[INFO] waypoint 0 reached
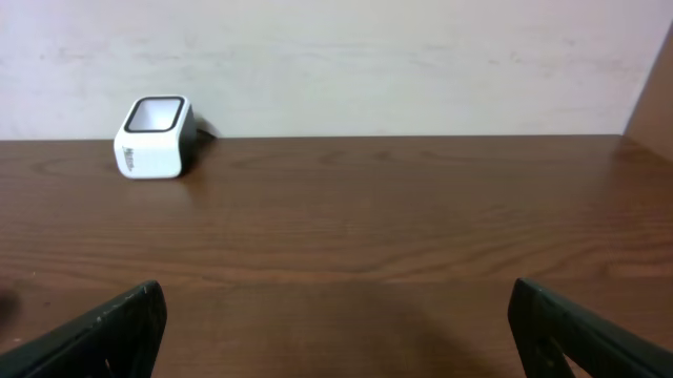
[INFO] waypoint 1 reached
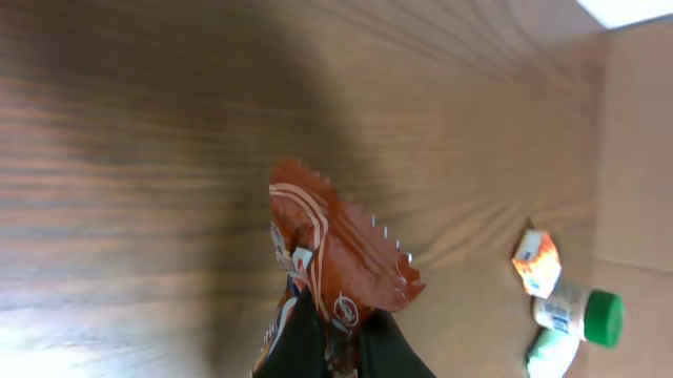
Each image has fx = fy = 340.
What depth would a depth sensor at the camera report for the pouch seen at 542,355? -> Approx. 47.1 cm.
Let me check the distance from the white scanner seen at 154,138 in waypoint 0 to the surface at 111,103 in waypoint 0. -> Approx. 19.5 cm.
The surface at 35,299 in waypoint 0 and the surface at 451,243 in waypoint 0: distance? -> Approx. 39.8 cm.
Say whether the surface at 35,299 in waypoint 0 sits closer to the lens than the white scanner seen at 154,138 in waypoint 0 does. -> Yes.
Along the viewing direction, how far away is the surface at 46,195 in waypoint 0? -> Approx. 44.5 cm.
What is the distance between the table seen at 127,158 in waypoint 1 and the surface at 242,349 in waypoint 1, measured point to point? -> Approx. 12.7 cm.
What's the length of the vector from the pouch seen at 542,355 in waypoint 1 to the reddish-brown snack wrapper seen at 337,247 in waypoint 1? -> Approx. 53.1 cm.
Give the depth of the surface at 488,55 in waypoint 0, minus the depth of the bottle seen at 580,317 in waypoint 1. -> 12.7 cm.
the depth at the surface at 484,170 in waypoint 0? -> Approx. 50.0 cm.
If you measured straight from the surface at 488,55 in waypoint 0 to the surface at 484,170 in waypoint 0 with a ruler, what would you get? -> Approx. 19.8 cm.
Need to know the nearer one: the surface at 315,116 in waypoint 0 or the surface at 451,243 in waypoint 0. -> The surface at 451,243 in waypoint 0.
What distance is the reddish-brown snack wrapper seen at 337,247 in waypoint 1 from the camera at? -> Approx. 8.3 cm.
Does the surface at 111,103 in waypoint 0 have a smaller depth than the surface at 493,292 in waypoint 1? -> No.
